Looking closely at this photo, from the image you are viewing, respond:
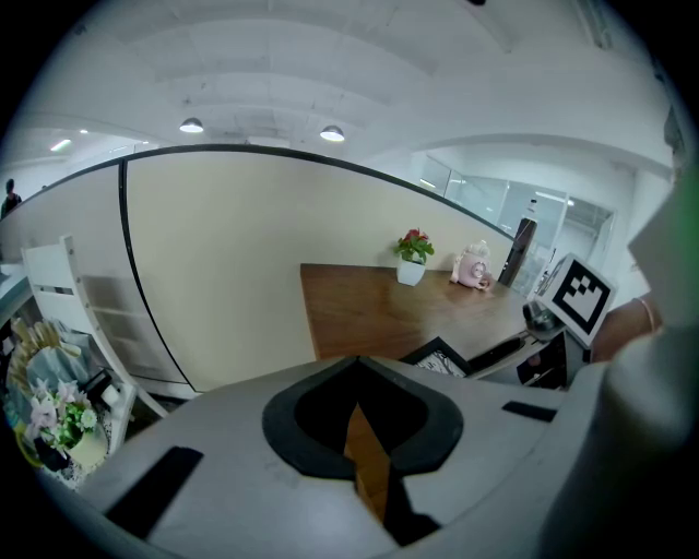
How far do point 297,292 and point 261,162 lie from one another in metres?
0.34

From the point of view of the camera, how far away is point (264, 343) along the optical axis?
0.49 m

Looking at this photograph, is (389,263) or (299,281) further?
(389,263)

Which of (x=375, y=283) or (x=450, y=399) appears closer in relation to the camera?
(x=450, y=399)

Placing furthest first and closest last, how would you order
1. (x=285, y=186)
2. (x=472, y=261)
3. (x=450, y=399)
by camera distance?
1. (x=472, y=261)
2. (x=285, y=186)
3. (x=450, y=399)

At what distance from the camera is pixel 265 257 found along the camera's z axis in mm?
384

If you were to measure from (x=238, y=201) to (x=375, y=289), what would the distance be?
372 millimetres

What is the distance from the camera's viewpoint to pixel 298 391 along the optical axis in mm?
61

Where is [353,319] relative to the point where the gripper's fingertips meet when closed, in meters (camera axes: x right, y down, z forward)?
(-0.008, 0.018, 0.161)

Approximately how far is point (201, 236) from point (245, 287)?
0.560 feet

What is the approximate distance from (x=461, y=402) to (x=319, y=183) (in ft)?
1.39

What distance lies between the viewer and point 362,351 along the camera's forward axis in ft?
0.70

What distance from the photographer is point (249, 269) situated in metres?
0.38

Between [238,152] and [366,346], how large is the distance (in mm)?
451

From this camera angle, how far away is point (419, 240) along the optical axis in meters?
0.40

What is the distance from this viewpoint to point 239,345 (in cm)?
46.4

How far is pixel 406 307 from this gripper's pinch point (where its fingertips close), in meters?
0.25

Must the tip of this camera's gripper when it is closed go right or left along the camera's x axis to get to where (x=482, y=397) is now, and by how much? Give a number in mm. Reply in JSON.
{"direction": "right", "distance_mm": 42}

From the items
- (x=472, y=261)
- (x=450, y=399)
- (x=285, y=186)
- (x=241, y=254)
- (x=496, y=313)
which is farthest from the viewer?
(x=472, y=261)

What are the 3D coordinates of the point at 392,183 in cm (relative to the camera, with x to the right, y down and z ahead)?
(10.9, -25.9, 41.4)

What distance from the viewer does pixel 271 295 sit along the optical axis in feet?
1.42

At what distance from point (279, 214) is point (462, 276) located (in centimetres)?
61.4

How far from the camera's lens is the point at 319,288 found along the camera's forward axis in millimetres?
333

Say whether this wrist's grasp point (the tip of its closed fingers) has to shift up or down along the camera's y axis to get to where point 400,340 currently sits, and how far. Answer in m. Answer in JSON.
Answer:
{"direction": "down", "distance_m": 0.047}

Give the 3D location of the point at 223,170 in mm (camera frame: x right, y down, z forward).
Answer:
(-279, -228, 261)

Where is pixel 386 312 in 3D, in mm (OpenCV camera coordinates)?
(62, 68, 305)

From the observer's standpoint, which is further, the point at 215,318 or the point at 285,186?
the point at 215,318
